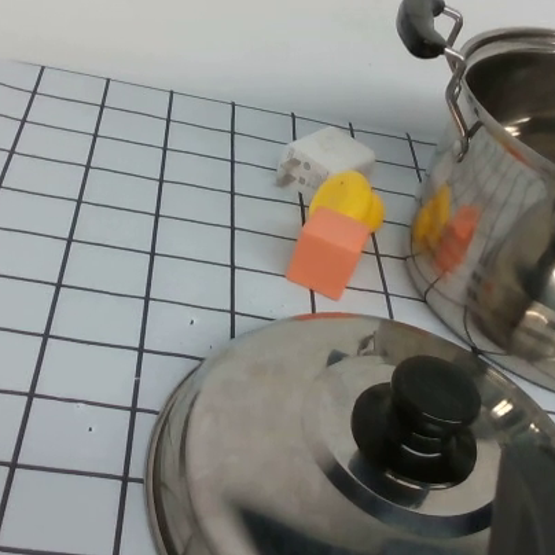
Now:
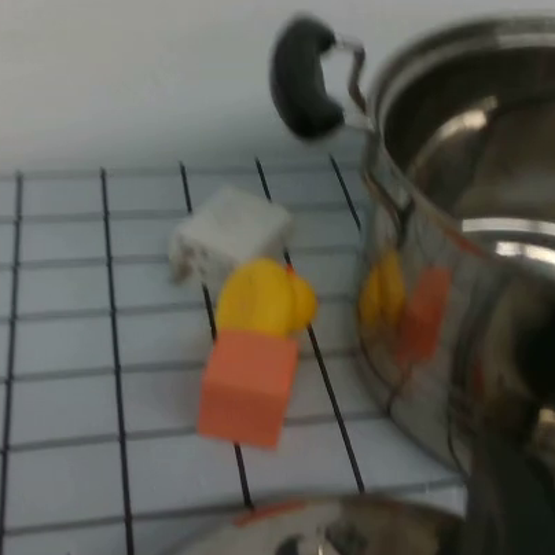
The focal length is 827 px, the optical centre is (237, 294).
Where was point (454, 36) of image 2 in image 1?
[528, 41]
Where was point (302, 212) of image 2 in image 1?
[381, 163]
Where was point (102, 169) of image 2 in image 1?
[232, 102]
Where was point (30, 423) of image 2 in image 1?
[170, 243]
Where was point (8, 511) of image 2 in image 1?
[153, 288]
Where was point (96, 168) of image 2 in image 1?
[228, 101]
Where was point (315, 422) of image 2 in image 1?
[369, 291]
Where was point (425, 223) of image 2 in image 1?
[484, 139]
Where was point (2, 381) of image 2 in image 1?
[151, 214]
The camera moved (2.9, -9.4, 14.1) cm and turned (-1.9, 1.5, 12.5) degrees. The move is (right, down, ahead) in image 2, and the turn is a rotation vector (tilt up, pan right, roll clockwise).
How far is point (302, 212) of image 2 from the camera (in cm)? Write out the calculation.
Same point in image 1: (381, 163)
Lens distortion: small
With the camera's turn undone = (381, 163) rotated by (1.9, -1.5, -12.5) degrees = (325, 110)
Shift in y = 110 - 212 = -102 px
Pixels from centre = 110 - 294 = -184 px
Depth = (focal length * move down - pixels from centre * move ahead) / shift = (827 * (-9.4) - (-184) * 14.1) / (-102) = (-7773.8 - (-2594.4)) / (-102) = -5179.4 / (-102) = 50.8 cm
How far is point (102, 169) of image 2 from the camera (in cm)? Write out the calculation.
Same point in image 1: (232, 102)
Lens distortion: small
With the camera's turn undone = (232, 102) rotated by (1.9, -1.5, -12.5) degrees = (166, 81)
Shift in y = 81 - 169 = -88 px
Pixels from centre = 81 - 294 = -213 px
Depth = (focal length * move down - pixels from centre * move ahead) / shift = (827 * (-9.4) - (-213) * 14.1) / (-88) = (-7773.8 - (-3003.3)) / (-88) = -4770.5 / (-88) = 54.2 cm
